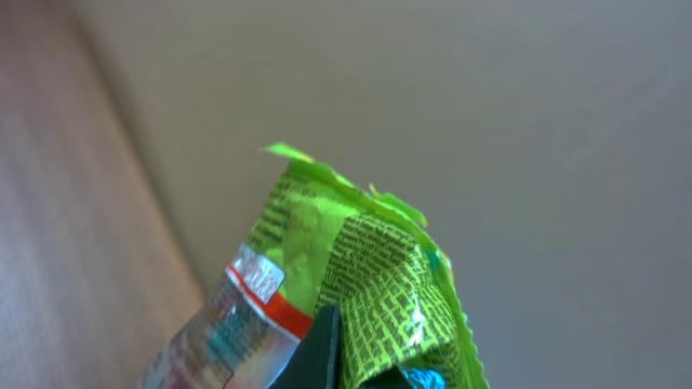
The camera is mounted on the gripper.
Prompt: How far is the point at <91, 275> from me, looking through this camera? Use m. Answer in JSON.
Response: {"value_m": 0.243}

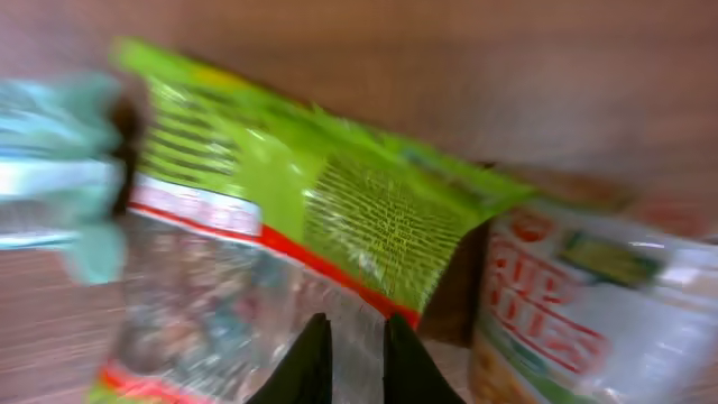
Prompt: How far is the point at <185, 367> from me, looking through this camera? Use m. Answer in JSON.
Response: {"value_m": 0.158}

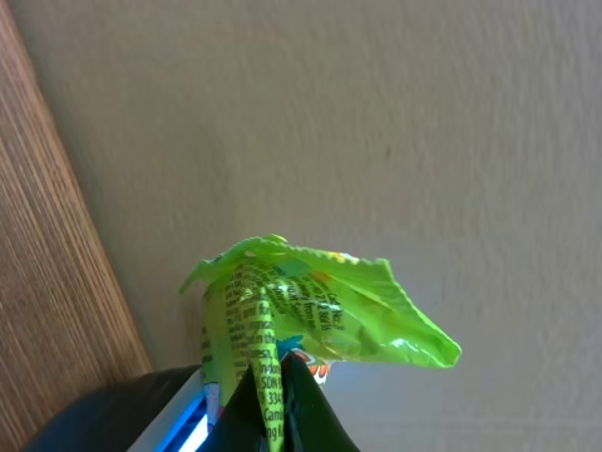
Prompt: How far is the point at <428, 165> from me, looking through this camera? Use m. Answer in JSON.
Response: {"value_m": 0.172}

